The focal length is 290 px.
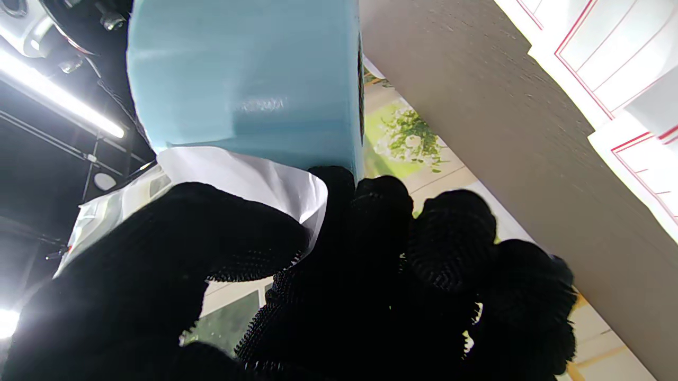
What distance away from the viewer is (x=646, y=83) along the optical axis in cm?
13.9

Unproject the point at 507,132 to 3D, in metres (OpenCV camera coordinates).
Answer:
(0.187, -0.074, 0.305)

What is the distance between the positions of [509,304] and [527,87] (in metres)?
0.229

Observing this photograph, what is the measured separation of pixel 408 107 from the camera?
2.087 feet

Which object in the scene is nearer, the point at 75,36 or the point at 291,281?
the point at 291,281

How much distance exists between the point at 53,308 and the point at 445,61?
1.320 feet

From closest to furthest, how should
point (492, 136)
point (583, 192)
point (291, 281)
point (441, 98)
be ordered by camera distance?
point (291, 281), point (583, 192), point (492, 136), point (441, 98)

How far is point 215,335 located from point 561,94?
58.3cm

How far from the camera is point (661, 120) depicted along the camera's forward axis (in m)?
0.093

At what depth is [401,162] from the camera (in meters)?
0.564

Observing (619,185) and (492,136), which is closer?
(619,185)

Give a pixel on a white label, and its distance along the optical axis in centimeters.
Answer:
(249, 182), 10.4 centimeters

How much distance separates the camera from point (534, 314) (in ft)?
0.230

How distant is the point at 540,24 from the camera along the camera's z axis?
7.16 inches

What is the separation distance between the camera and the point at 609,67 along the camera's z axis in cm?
15.3

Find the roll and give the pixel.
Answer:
(243, 74)

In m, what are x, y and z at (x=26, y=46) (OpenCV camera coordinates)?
(-0.150, -0.077, 0.139)

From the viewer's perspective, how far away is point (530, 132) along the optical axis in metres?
0.264

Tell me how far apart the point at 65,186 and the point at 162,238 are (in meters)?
3.238
